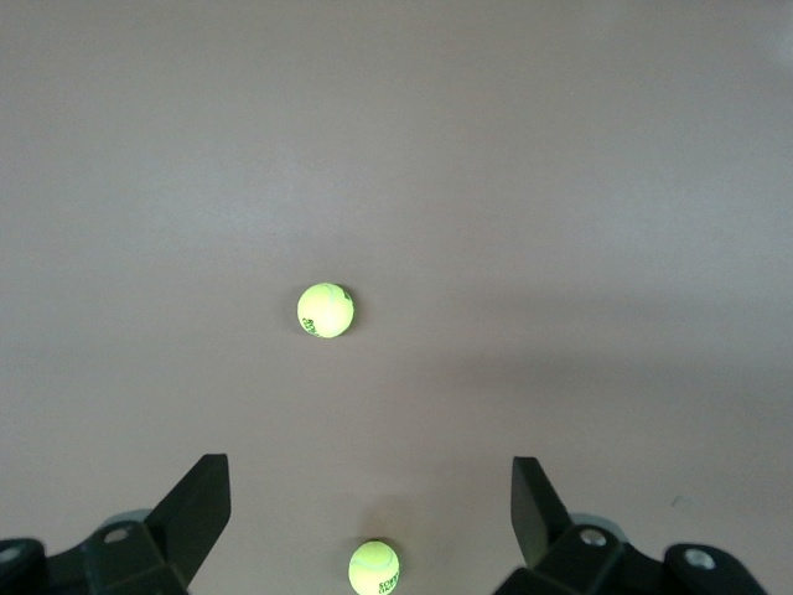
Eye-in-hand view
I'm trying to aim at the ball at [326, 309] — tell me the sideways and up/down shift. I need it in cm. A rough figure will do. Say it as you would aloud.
Eight centimetres to the left, then two centimetres up
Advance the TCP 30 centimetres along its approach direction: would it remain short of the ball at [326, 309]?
Yes
